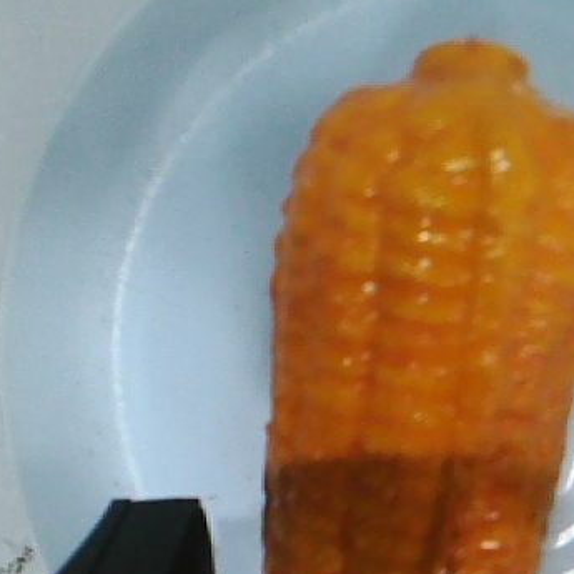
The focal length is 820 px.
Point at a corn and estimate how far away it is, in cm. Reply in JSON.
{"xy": [441, 242], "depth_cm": 9.9}
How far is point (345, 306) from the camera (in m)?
0.11
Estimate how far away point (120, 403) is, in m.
0.17
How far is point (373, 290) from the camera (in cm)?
10.3
